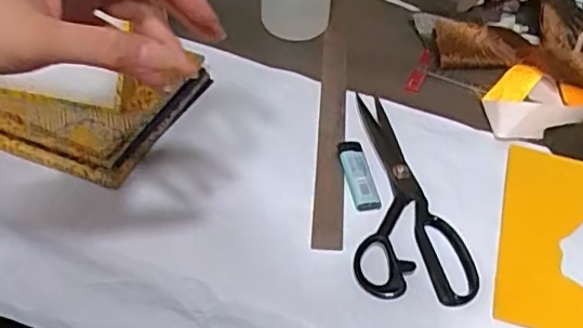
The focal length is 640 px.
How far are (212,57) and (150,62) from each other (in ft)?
1.251

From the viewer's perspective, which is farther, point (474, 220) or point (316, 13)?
point (316, 13)

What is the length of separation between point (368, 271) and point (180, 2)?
26.0cm

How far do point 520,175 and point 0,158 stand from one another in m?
0.473

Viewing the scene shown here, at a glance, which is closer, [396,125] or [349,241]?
[349,241]

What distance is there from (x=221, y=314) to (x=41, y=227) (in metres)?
0.168

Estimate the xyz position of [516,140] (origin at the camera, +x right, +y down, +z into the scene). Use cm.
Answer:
(22.5, -2.4, 61.5)

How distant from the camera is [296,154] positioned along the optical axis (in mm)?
599

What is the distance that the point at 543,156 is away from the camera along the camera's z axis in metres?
0.603

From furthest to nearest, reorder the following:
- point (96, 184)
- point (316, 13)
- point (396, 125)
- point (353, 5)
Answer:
point (353, 5) > point (316, 13) > point (396, 125) > point (96, 184)

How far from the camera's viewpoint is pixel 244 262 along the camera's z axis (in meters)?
0.514

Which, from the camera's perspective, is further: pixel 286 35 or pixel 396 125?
pixel 286 35

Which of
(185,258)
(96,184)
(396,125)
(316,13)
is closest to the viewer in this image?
(185,258)

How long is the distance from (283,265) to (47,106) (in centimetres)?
25.4

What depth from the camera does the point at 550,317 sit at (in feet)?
1.650

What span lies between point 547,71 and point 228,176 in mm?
358

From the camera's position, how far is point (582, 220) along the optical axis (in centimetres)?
54.7

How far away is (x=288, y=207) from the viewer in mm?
552

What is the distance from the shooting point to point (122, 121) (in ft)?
1.883

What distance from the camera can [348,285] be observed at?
0.509m

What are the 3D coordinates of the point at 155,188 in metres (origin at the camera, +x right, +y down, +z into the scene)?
(-0.117, 0.022, 0.571)

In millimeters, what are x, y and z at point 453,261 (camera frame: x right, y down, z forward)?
(135, 81, 515)

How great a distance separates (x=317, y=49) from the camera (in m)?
0.739
